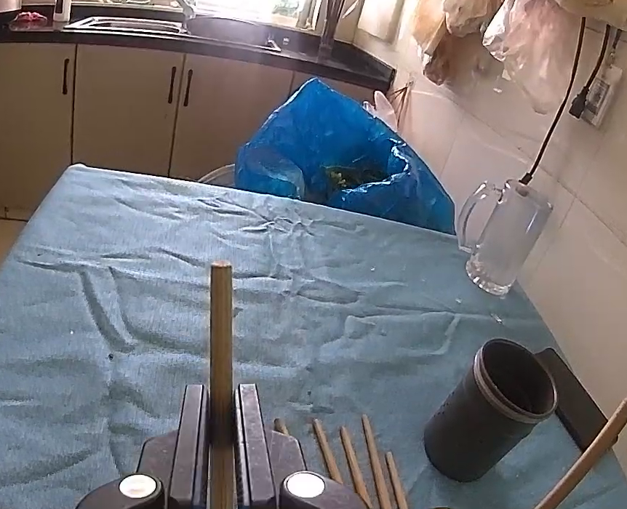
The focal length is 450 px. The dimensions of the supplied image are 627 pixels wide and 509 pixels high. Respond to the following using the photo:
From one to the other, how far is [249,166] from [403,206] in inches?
11.04

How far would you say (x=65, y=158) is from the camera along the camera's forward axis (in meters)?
1.43

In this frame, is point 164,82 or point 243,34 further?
point 243,34

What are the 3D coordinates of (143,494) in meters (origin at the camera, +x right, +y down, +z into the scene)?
(-0.029, 0.044, 0.068)

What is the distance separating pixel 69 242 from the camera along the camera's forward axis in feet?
1.40

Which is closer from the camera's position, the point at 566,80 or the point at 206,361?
the point at 206,361

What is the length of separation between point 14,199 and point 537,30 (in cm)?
178.8

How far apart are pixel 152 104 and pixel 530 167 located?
46.36 inches

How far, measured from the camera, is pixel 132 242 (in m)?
0.46

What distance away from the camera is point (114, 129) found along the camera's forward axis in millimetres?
1406

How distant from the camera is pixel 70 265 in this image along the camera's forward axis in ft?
1.30

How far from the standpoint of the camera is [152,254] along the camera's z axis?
45.7cm

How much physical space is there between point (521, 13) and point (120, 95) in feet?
4.06

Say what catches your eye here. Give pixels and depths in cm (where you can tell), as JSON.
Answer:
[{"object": "dark cylindrical utensil holder", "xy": [492, 411], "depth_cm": 29.8}, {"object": "blue plastic bag", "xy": [342, 160], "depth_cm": 93.8}, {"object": "blue tablecloth", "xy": [95, 363], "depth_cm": 31.6}, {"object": "wooden chopstick", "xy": [220, 334]}]

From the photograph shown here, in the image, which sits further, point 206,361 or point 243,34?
point 243,34

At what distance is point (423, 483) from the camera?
1.069 feet

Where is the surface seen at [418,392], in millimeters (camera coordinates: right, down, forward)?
(106, 130, 412)

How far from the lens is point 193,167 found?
1.55m
